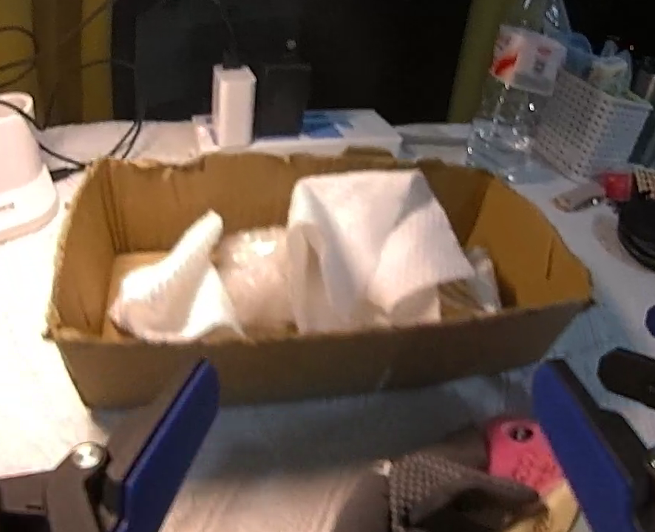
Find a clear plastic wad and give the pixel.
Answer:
(256, 271)

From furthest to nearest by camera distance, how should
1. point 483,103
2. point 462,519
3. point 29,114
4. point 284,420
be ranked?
1. point 483,103
2. point 29,114
3. point 284,420
4. point 462,519

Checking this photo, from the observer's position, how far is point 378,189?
0.246 m

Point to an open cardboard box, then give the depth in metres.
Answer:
(301, 360), 0.178 metres

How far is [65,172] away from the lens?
32.4 centimetres

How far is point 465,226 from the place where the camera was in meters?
0.318

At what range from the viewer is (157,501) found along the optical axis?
0.077m

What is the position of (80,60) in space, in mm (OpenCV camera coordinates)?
(-298, -235, 438)

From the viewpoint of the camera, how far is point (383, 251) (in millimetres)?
238

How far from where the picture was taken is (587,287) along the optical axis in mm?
215

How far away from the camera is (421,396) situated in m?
0.230

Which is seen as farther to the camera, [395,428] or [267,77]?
[267,77]

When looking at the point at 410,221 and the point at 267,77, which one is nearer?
the point at 410,221

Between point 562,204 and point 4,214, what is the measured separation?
0.488 metres

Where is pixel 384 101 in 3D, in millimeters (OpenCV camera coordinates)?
(127, -380, 995)

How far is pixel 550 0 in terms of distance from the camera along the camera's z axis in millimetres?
314

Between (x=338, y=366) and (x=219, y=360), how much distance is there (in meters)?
0.052

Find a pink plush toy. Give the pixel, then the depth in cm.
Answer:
[511,445], 18.5 cm

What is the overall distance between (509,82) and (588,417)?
14.07 inches

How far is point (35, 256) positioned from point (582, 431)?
306mm
